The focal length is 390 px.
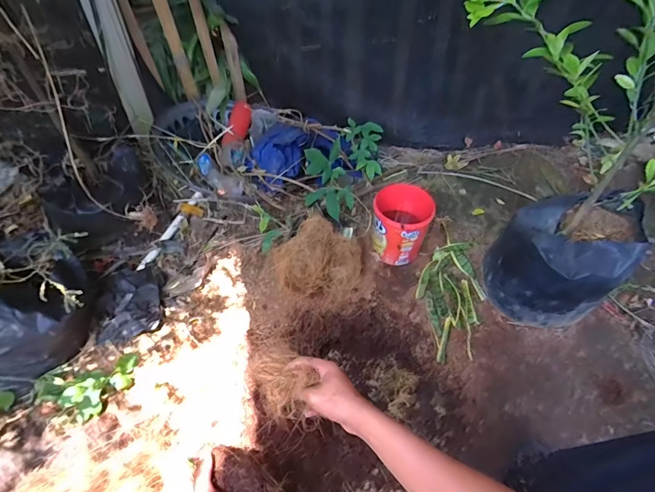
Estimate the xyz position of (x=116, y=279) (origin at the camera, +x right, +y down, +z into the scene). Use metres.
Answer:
(-0.508, 0.082, 0.918)

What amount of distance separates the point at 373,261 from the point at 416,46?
665 mm

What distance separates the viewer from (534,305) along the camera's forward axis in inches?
32.59

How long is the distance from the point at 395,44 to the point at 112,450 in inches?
48.27

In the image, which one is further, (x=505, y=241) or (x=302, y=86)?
(x=302, y=86)

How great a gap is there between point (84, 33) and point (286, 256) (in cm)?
79.0

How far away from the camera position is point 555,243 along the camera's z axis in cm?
76.6

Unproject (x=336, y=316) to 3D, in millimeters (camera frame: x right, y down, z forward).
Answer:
(19, 161, 884)

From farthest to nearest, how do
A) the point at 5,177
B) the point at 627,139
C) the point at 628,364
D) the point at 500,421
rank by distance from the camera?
the point at 5,177 → the point at 628,364 → the point at 500,421 → the point at 627,139

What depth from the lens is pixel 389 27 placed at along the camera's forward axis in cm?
112.9

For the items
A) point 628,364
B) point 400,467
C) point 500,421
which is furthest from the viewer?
point 628,364

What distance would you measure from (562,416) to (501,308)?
0.788 ft

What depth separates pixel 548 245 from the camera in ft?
2.47

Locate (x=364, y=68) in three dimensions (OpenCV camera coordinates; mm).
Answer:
(111, -536, 1203)

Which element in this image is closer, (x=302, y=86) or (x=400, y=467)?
(x=400, y=467)

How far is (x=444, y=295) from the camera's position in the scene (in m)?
0.94

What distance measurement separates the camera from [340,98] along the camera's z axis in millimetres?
1255

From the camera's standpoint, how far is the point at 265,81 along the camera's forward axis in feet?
3.93

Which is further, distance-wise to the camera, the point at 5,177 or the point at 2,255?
the point at 5,177

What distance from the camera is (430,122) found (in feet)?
4.30

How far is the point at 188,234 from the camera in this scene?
1.05 m

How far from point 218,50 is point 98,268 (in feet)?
2.29

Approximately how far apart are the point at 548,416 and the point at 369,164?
2.308 ft
